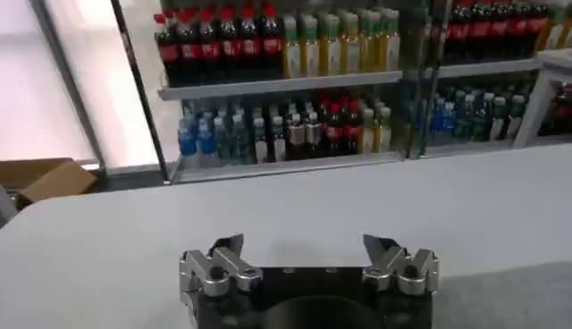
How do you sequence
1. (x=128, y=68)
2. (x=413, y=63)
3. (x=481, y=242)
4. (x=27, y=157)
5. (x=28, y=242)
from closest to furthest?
(x=481, y=242) < (x=28, y=242) < (x=413, y=63) < (x=128, y=68) < (x=27, y=157)

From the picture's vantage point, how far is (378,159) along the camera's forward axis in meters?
1.193

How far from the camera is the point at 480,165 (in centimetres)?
36.7

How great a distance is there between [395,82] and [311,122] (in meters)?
0.367

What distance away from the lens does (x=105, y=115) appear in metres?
1.711

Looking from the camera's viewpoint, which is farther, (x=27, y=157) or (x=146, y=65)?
(x=27, y=157)

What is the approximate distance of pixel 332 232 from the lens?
0.279m

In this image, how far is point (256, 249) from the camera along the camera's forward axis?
0.266m

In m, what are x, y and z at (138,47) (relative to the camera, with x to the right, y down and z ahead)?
(-0.653, -0.531, 1.293)

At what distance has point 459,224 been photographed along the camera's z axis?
279mm

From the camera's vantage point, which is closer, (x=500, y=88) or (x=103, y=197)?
(x=103, y=197)

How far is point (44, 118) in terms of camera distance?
1.689 metres

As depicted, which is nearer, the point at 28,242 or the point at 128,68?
the point at 28,242

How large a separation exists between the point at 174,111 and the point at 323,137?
0.753 metres

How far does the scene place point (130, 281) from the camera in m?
0.243

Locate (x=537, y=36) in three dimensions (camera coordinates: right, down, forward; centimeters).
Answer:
(93.9, -49.3, 109.7)

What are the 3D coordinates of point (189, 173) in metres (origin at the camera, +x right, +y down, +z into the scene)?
(-0.391, 0.023, 1.178)

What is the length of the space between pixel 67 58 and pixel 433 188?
6.221 ft

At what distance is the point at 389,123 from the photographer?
3.905ft

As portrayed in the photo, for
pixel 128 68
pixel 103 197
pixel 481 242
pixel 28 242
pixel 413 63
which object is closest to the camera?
pixel 481 242

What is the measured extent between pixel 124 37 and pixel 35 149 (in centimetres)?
140.7

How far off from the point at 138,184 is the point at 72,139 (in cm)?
47.3

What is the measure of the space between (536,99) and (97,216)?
1289mm
